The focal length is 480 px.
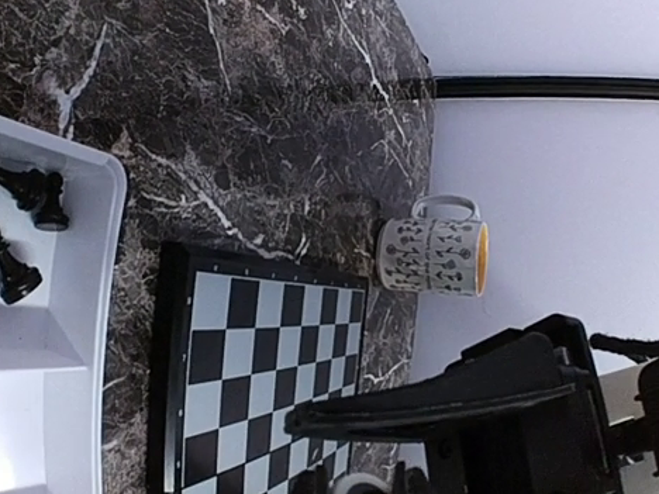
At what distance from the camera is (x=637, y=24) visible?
56.1cm

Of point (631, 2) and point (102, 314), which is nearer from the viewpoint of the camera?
point (102, 314)

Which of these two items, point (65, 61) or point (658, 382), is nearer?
point (658, 382)

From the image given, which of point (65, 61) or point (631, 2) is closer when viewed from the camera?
point (65, 61)

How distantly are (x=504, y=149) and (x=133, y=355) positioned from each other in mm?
744

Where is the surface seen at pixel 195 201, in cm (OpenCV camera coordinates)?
(-8.0, -2.6, 28.0)

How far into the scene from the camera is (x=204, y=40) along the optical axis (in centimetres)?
27.2

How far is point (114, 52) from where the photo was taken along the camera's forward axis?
0.212 m

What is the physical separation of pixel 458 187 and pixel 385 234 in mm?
334

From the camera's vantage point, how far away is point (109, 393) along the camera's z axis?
0.223 meters

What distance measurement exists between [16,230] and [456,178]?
30.10 inches

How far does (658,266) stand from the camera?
66.1cm

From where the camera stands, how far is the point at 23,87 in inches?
6.67

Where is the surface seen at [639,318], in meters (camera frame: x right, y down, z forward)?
(0.497, 0.119, 0.661)

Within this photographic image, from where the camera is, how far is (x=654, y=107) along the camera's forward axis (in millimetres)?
704

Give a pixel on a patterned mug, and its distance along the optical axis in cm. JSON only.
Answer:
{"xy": [434, 256], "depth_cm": 52.1}

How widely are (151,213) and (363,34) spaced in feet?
1.152

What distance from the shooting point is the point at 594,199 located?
2.386 feet
